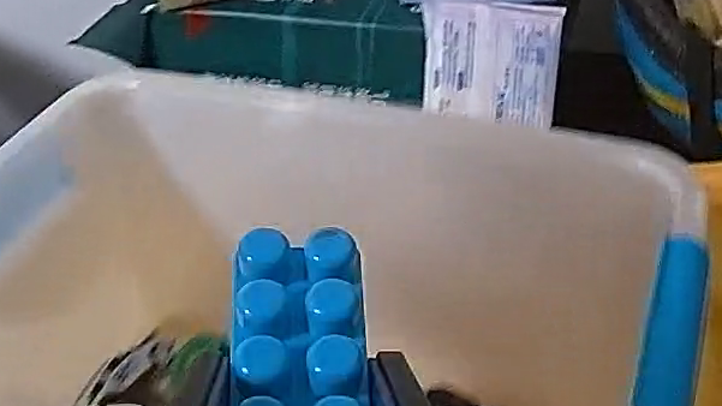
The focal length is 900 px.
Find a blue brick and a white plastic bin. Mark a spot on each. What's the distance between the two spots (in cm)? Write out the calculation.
Blue brick: pixel (298, 341), depth ~ 14.0 cm
White plastic bin: pixel (538, 270), depth ~ 36.2 cm
Gap across the image ~ 10.1 cm
Depth gap = 36.2 - 14.0 = 22.2 cm
Distance = sqrt(gap across the image**2 + depth gap**2) = sqrt(10.1**2 + 22.2**2) = 24.4 cm
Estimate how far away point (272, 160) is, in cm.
39.5
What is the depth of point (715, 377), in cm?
39.6
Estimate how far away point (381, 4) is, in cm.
57.4
